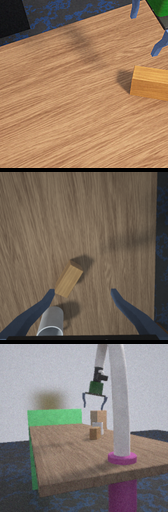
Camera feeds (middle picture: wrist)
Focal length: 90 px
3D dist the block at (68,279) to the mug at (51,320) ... 0.130 m
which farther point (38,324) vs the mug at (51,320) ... point (38,324)
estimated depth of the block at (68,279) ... 0.247 m
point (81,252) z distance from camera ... 0.305 m
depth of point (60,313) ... 0.304 m
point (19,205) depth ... 0.251 m
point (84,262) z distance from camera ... 0.313 m
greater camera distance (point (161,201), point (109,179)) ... point (161,201)
